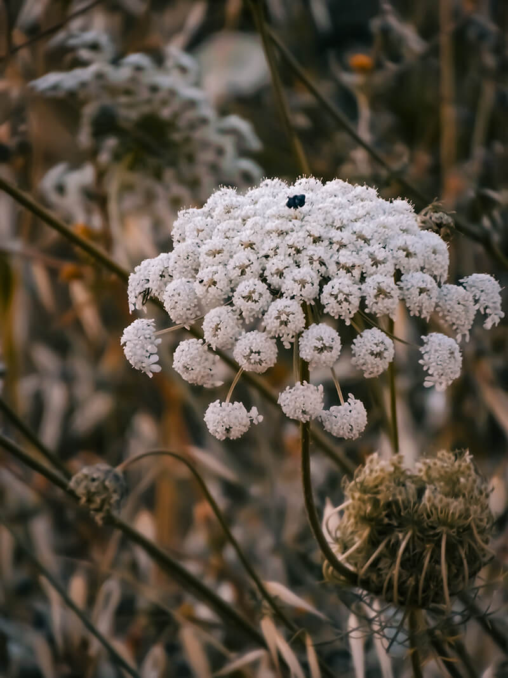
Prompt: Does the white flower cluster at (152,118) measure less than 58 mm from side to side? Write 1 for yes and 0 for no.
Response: 0

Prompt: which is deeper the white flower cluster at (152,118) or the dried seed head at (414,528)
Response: the white flower cluster

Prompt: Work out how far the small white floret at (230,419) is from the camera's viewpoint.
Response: 213 mm

